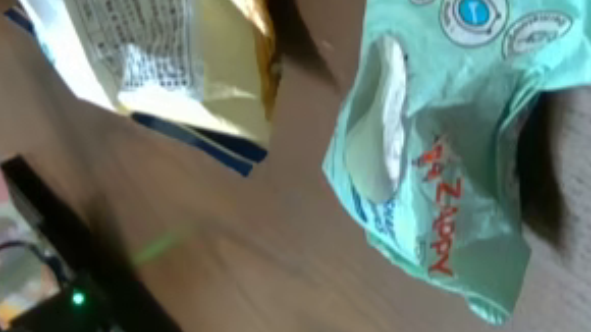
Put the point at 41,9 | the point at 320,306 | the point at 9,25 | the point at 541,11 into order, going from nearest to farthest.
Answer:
the point at 541,11 → the point at 41,9 → the point at 320,306 → the point at 9,25

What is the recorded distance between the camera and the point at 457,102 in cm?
13.7

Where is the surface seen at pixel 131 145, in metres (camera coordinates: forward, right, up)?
(0.410, -0.097, 0.013)

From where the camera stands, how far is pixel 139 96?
9.15 inches

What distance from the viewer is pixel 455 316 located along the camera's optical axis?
0.230m

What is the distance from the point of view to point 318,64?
224 millimetres

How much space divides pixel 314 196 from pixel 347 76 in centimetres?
6.7

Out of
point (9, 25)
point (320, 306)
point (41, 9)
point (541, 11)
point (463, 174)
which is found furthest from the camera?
point (9, 25)

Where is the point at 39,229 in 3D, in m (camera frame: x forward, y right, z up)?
(0.618, -0.226, -0.055)

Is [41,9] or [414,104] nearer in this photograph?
[414,104]

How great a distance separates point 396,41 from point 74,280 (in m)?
0.502

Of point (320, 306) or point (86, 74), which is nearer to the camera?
point (86, 74)

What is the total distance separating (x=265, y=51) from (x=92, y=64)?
57 mm

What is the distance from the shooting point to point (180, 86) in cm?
22.1

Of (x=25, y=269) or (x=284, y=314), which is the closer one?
(x=284, y=314)

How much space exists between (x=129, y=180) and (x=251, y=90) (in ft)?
0.805

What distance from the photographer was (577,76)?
119 mm

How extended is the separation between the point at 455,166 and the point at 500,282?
0.042m

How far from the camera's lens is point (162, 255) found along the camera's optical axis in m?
0.469

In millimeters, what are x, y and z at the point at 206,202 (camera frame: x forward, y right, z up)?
(359, -46, -19)

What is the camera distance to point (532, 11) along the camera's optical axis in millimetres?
115

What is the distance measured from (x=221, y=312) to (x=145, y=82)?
0.767 ft

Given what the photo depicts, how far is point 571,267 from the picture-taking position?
17.7cm
